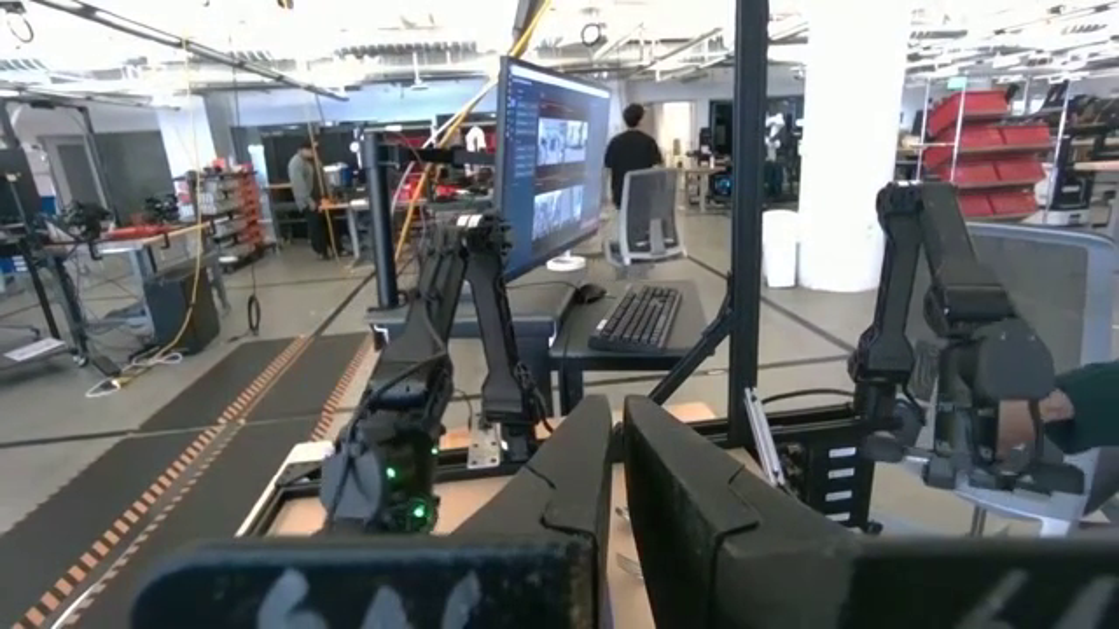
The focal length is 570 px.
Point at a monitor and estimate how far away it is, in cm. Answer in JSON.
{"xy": [553, 107], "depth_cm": 110.6}
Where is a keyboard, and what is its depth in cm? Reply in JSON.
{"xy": [635, 325], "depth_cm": 120.2}
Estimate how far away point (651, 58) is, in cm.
449.0
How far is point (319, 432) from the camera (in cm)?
254.4
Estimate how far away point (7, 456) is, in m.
2.480
